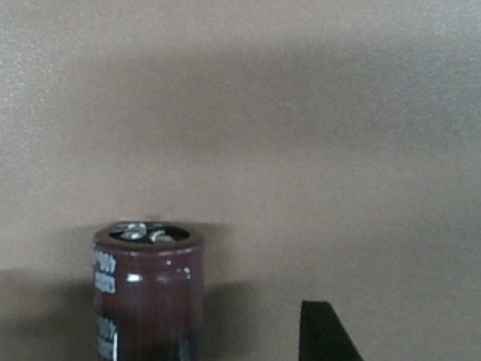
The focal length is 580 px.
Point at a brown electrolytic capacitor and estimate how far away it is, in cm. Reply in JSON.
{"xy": [149, 262], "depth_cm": 14.0}
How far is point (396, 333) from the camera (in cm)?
16.9
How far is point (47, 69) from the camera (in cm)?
16.7
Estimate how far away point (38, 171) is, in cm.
16.8
